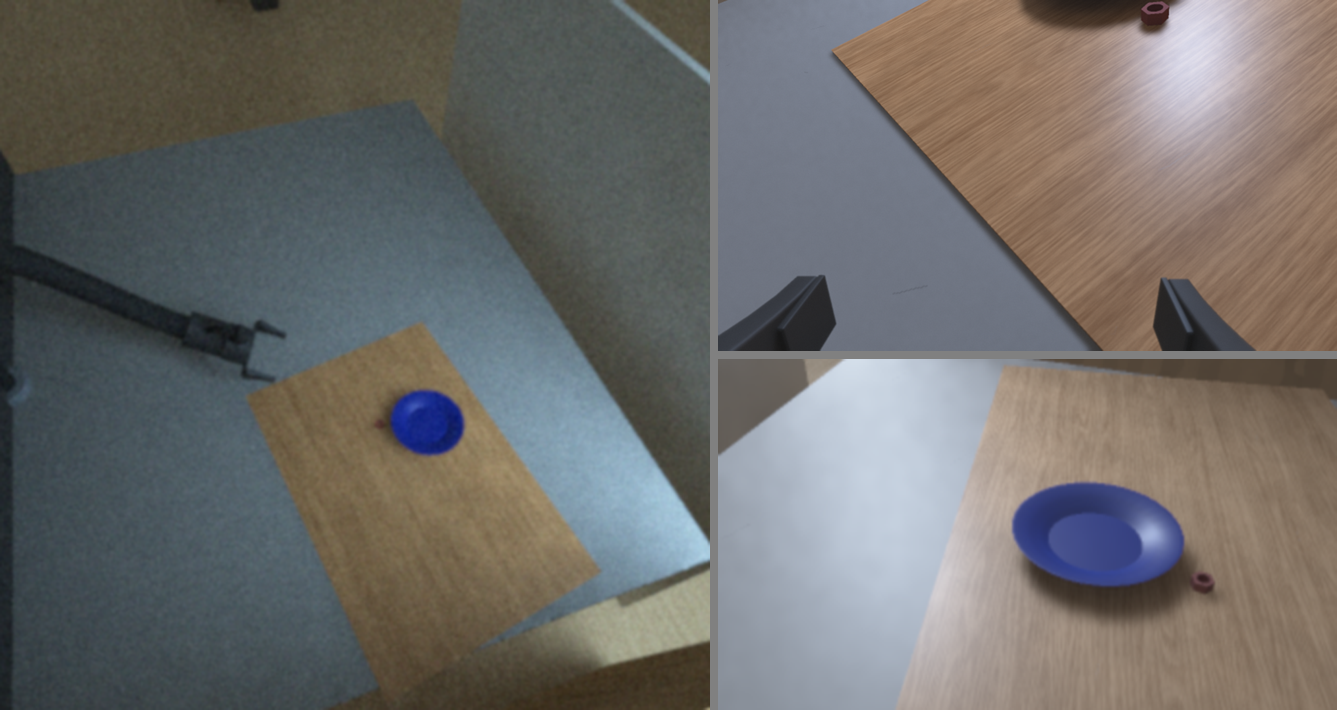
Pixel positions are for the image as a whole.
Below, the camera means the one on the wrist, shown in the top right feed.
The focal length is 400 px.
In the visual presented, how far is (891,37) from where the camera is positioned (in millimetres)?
344

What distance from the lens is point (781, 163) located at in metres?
0.260

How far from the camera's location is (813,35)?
1.284 ft

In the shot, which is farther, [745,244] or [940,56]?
[940,56]

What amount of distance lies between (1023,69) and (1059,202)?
0.119 m

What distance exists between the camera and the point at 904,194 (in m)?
0.216

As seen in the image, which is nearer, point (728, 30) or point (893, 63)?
point (893, 63)

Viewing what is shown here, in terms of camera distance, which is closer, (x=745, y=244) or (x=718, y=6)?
(x=745, y=244)

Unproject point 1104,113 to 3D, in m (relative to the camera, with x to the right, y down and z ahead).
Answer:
(0.043, -0.035, 0.223)

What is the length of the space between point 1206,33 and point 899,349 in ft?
0.817

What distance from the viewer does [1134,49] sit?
25.8cm

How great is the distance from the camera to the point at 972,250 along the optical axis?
0.600ft

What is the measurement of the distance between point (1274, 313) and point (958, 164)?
159 millimetres

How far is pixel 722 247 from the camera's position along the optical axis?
8.59 inches

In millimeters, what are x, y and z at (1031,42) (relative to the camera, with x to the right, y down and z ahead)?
(3, -97, 291)

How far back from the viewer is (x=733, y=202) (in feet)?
0.796
